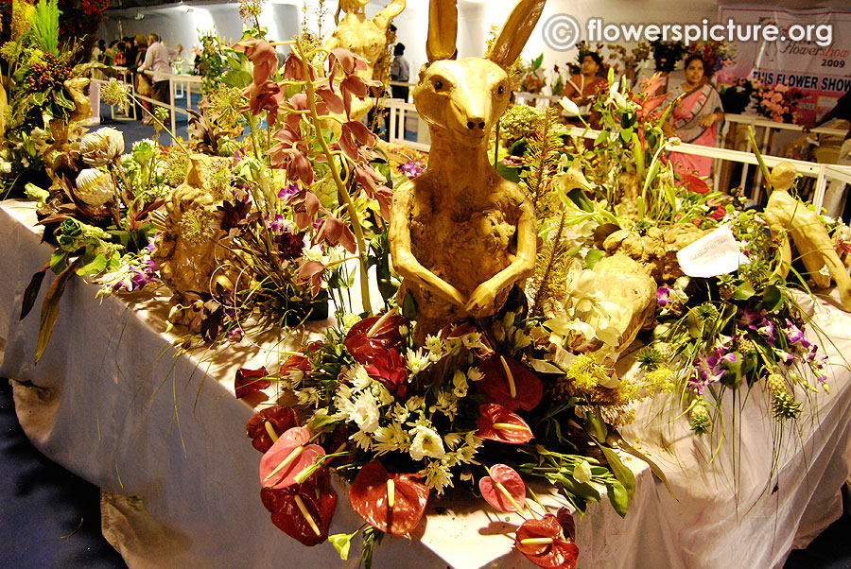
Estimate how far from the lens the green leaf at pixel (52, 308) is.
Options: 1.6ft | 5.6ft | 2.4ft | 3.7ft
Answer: 5.6ft
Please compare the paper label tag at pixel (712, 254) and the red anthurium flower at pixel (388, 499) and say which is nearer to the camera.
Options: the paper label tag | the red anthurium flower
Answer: the red anthurium flower
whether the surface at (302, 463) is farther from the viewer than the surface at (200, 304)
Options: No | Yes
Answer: No
